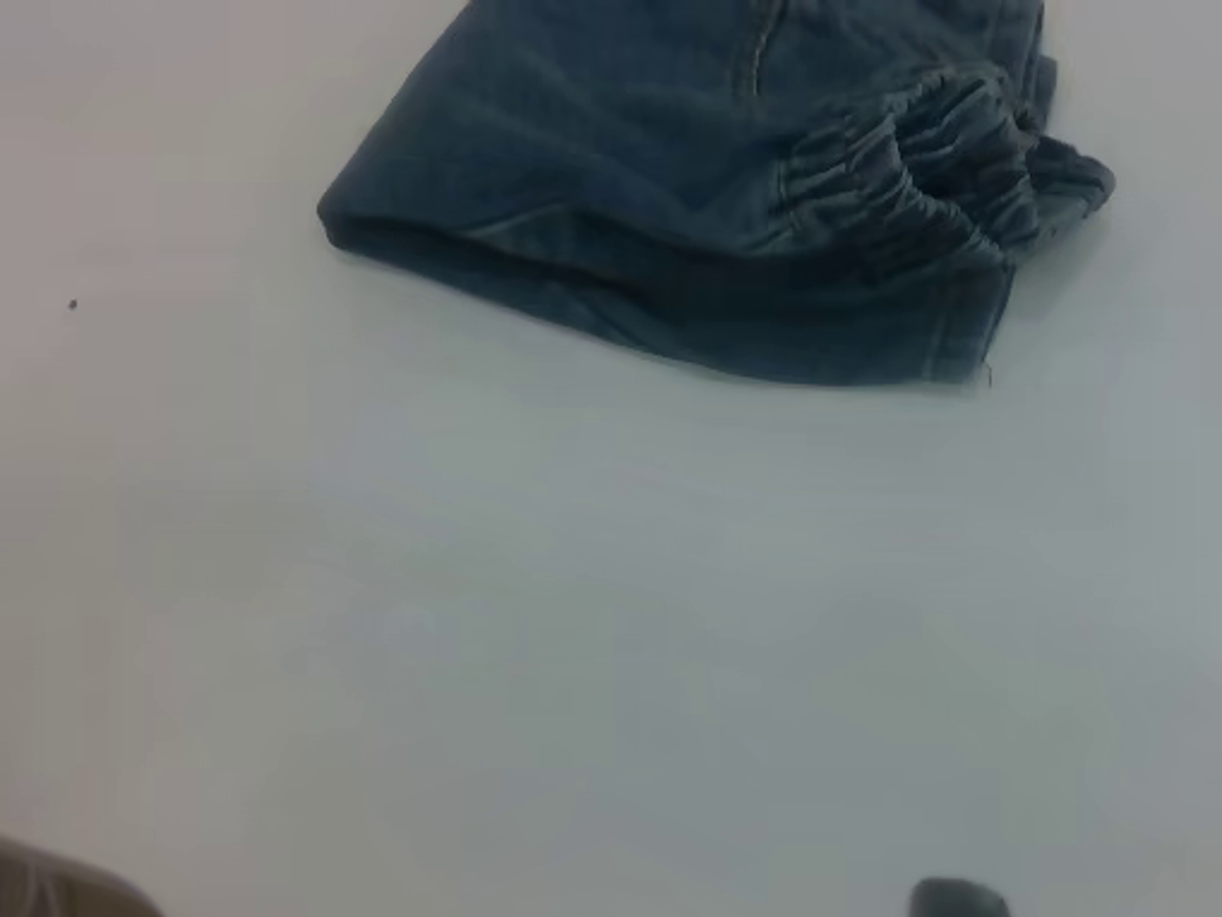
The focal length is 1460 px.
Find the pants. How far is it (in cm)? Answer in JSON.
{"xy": [651, 169], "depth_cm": 51.7}
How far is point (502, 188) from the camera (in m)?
0.53
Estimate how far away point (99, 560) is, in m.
0.49
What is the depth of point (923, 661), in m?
0.47
